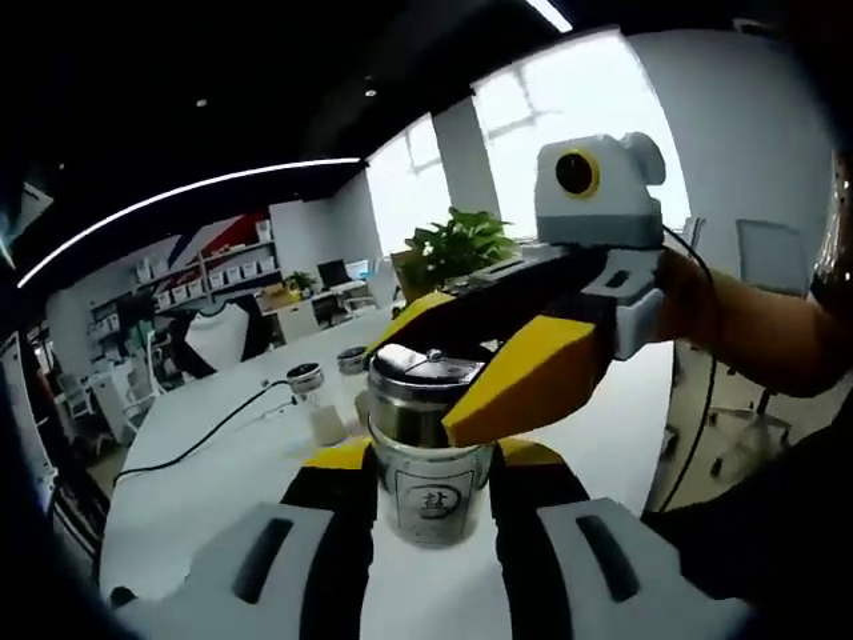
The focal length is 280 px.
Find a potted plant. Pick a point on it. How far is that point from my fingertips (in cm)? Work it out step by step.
Where the fingertips would meet: at (429, 425), depth ≈ 12.4 cm
Potted plant: at (451, 250), depth ≈ 91.0 cm
Forward = object depth - fingertip depth = 91.0 - 12.4 = 78.6 cm
Right of the fingertips ≈ 5.5 cm
Down from the fingertips ≈ -27.5 cm
Distance = sqrt(forward^2 + right^2 + down^2) = sqrt(78.6^2 + 5.5^2 + (-27.5)^2) = 83.5 cm
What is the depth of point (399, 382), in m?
0.077
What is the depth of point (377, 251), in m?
4.428
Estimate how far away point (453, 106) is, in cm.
239.4
